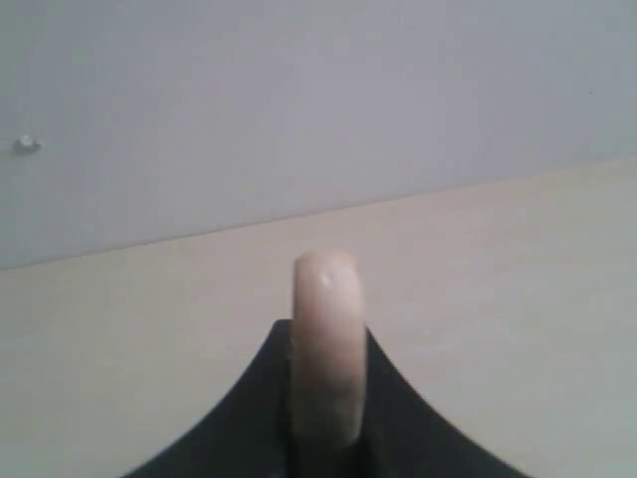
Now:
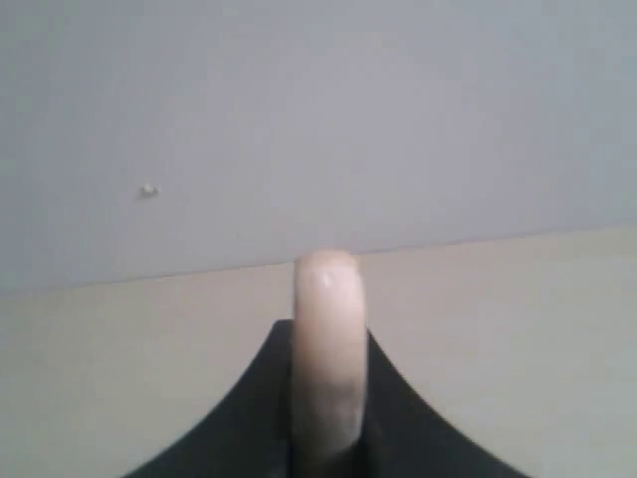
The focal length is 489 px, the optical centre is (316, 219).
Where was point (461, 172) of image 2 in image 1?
[394, 122]
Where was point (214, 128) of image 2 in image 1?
[120, 64]
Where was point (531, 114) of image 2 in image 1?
[461, 60]
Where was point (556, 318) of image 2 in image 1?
[503, 251]
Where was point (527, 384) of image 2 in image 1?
[499, 309]
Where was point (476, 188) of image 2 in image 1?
[407, 140]
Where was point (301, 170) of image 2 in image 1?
[225, 119]
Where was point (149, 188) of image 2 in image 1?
[27, 142]
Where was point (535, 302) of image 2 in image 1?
[479, 240]
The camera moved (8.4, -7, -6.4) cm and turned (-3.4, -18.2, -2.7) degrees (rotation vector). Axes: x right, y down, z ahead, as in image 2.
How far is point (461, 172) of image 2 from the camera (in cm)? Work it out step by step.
Same point in image 1: (394, 122)
Lens distortion: small
Corrected for the turn = (394, 122) rotated by (3.4, 18.2, 2.7) degrees = (577, 87)
Disparity in x = 577 - 461 = 116 px
Pixels from centre = 577 - 316 = 261 px
Depth = (focal length * move right - pixels from centre * move ahead) / disparity = (489 * 8.4 - 261 * (-6.4)) / 116 = (4107.6 - (-1670.4)) / 116 = 5778 / 116 = 49.8 cm
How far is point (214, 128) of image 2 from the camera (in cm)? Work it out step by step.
Same point in image 1: (120, 64)
Lens distortion: small
Corrected for the turn = (120, 64) rotated by (3.4, 18.2, 2.7) degrees = (290, 38)
Disparity in y = 38 - 128 = -90 px
Pixels from centre = 38 - 219 = -181 px
Depth = (focal length * move down - pixels from centre * move ahead) / disparity = (489 * (-7) - (-181) * (-6.4)) / (-90) = (-3423 - 1158.4) / (-90) = -4581.4 / (-90) = 50.9 cm
